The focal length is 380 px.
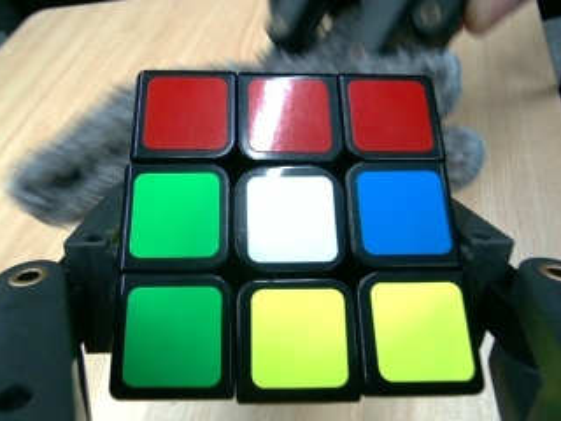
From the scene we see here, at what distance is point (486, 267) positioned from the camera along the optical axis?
8.1 centimetres

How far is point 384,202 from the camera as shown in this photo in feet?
0.247

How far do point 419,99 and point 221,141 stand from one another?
1.68 inches

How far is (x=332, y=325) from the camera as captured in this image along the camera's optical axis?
0.068 meters

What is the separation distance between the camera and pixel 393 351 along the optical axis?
0.069 meters

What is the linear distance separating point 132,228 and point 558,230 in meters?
0.230

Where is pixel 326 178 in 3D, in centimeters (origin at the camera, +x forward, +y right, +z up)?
(7.5, 0.9, 0.6)

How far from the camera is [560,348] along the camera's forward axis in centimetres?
5.6

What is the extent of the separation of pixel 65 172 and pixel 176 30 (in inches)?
14.27

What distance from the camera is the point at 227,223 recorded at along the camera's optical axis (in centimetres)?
7.2

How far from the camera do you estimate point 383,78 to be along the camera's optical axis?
0.084 m

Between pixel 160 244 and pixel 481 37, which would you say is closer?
pixel 160 244

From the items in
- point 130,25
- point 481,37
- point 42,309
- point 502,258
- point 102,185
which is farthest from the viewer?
point 130,25

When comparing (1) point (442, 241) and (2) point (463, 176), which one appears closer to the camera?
(1) point (442, 241)

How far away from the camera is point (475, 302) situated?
3.26 inches

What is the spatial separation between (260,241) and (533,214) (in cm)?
21.0

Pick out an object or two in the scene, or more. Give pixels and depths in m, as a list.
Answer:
- grey cloth [58, 179]: 0.106 m
- cube [293, 232]: 0.072 m

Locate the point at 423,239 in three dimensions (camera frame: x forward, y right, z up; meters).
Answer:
(0.074, 0.027, -0.005)
